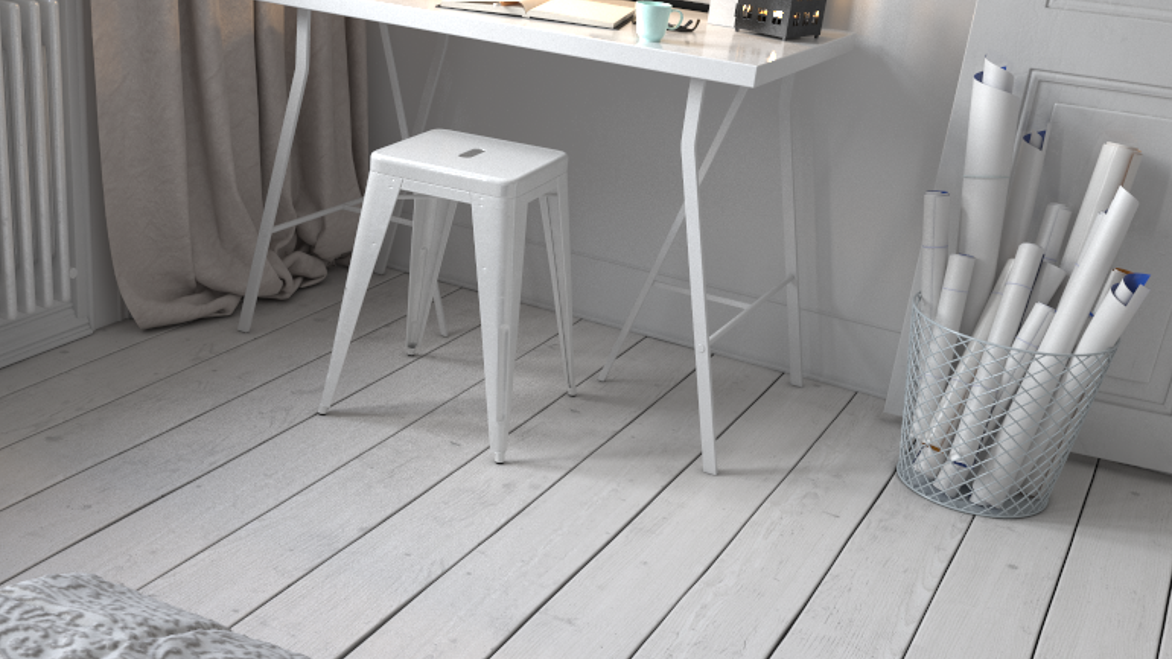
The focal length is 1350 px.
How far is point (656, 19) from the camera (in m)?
2.388
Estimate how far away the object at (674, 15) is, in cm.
257.2
